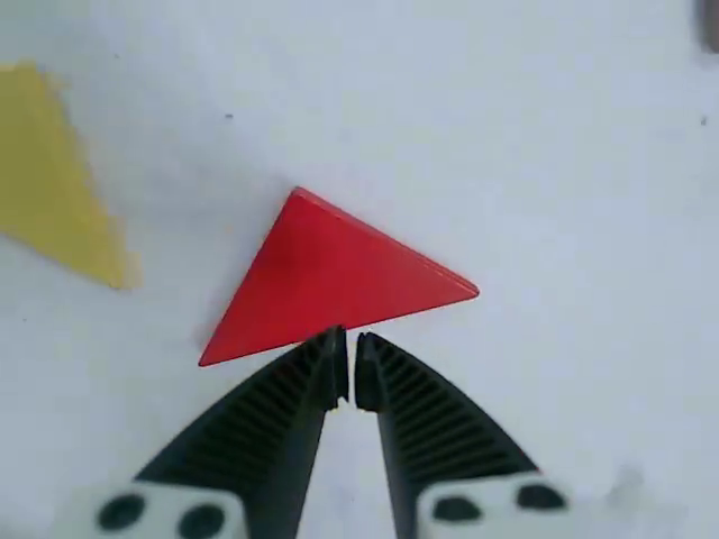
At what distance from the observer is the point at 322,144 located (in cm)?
14.9

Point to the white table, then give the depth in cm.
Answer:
[539,135], 15.1 cm

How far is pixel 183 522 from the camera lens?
71 mm

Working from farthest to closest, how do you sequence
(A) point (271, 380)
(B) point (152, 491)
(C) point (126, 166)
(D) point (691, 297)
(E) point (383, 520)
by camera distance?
(E) point (383, 520), (D) point (691, 297), (C) point (126, 166), (A) point (271, 380), (B) point (152, 491)

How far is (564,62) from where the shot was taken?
144 millimetres

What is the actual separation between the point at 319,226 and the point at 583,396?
0.113 m

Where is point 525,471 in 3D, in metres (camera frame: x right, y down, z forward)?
(0.025, 0.032, 0.081)

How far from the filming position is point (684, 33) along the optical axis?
142 mm

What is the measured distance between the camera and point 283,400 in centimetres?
10.2

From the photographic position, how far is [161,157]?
0.149 metres

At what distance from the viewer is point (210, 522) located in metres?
0.072

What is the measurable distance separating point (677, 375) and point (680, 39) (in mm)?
112

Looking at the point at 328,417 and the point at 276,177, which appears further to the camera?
the point at 328,417

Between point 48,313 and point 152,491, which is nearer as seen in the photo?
point 152,491

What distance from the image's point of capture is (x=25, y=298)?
0.162 metres

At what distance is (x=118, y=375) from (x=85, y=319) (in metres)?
0.022

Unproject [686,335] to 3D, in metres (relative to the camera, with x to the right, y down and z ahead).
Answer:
(0.109, 0.023, 0.176)

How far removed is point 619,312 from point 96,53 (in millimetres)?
178
